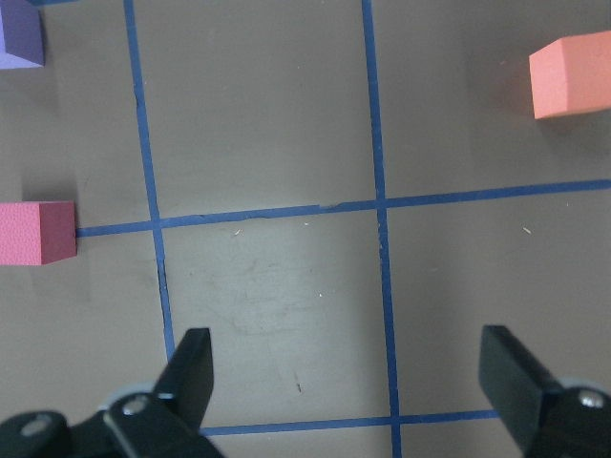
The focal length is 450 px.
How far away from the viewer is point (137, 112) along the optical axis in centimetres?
46.4

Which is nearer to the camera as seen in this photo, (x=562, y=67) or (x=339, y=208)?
(x=562, y=67)

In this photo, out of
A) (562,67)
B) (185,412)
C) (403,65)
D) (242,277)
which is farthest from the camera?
(242,277)

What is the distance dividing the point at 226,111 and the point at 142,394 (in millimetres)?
394

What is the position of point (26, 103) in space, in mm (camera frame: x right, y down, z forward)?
(-302, -131, 468)

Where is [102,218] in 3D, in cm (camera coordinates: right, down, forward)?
(-22.6, -1.0, 47.9)

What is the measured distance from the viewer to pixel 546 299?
468mm

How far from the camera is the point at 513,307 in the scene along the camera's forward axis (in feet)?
1.54

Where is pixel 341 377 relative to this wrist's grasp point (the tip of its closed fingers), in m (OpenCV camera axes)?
(0.019, 0.125, 0.329)

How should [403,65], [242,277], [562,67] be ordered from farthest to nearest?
[242,277] → [403,65] → [562,67]

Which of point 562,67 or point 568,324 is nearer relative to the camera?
point 562,67

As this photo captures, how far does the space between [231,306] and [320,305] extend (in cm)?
9.6

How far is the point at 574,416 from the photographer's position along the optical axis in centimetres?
9.3

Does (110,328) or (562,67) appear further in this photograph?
(110,328)

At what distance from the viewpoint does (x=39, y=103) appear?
0.47m

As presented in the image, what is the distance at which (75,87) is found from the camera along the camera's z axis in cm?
46.4

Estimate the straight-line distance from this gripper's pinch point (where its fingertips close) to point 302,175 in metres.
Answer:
0.32

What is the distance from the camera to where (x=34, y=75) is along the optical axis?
46.4cm

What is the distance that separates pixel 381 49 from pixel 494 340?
0.38 metres

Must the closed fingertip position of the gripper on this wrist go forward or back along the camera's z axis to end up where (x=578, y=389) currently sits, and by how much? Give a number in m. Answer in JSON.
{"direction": "back", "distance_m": 0.055}

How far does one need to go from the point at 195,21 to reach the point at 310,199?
0.21 m

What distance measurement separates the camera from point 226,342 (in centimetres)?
48.9

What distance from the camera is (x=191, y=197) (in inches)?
18.58

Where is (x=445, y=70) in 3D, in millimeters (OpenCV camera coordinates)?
(132, -158, 447)

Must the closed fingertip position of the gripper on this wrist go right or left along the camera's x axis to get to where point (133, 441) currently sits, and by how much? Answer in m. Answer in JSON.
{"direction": "left", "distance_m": 0.046}

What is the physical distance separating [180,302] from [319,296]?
0.15m

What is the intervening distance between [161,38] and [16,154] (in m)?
0.20
